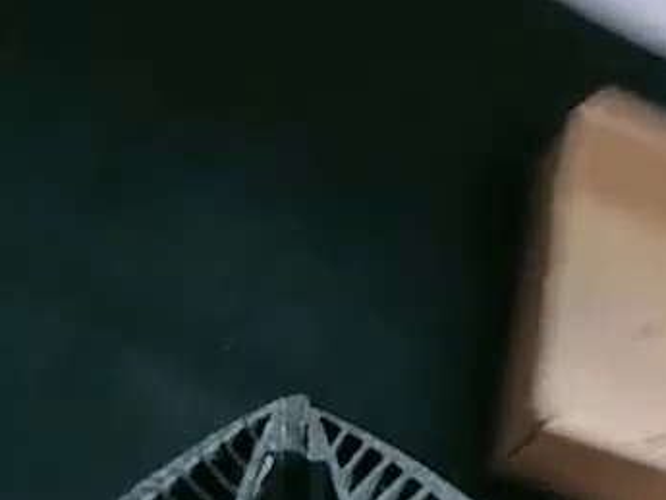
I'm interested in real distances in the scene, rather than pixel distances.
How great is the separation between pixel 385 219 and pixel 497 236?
45mm

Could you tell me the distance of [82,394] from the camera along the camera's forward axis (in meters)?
0.241

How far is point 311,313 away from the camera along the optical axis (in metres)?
0.278

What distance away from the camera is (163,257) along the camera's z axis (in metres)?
0.275

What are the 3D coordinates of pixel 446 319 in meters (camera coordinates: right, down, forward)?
(0.038, 0.023, 0.294)

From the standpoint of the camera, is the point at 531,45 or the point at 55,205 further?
the point at 531,45

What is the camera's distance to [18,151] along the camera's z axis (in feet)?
0.925

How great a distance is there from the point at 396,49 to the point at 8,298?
192mm

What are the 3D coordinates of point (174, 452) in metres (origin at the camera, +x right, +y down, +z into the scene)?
(-0.043, 0.055, 0.239)

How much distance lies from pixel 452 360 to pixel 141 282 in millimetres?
101

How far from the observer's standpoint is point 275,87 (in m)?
0.333

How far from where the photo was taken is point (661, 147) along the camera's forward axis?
33.8cm

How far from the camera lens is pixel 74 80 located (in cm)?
30.6

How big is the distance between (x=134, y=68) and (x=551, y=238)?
15.8 centimetres

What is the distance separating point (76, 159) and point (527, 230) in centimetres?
16.3

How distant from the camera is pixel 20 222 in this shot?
26.7 centimetres

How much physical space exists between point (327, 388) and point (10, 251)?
3.94 inches

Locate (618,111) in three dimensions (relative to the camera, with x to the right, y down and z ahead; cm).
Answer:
(10.9, -5.3, 33.2)

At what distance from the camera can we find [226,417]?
24.9 cm

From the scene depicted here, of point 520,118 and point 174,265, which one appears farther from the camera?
point 520,118
